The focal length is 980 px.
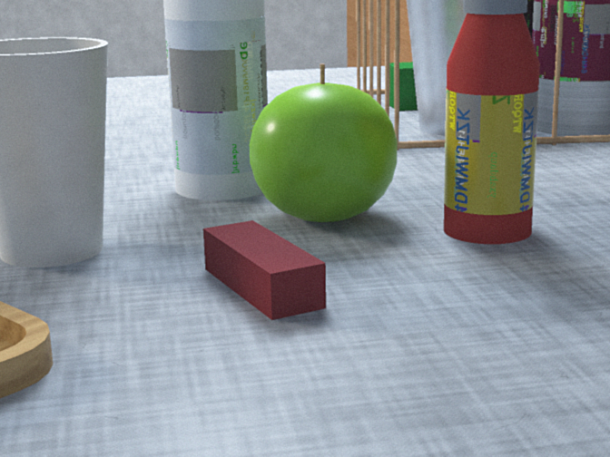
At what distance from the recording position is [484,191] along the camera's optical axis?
1.534 ft

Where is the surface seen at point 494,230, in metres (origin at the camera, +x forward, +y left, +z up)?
(0.473, -0.092, -0.001)

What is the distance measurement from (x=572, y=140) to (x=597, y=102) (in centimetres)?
4.2

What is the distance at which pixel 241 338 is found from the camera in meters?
0.37

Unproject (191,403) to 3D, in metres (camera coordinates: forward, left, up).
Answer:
(0.323, 0.037, -0.058)

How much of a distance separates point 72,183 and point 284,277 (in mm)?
122

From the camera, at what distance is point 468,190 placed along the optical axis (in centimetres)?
47.1

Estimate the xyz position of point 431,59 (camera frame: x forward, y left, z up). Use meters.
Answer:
(0.706, -0.092, 0.122)

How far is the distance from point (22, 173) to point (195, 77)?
0.449 feet

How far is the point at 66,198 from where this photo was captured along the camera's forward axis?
0.45 meters

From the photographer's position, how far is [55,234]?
45.3 cm

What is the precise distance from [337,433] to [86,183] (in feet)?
0.68

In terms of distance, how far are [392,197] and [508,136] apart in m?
0.12

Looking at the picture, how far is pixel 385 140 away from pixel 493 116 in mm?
60

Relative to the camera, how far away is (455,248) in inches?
18.49

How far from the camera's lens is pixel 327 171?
0.48 m

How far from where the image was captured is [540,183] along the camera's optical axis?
58.4cm

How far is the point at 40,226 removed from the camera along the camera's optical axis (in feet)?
1.48
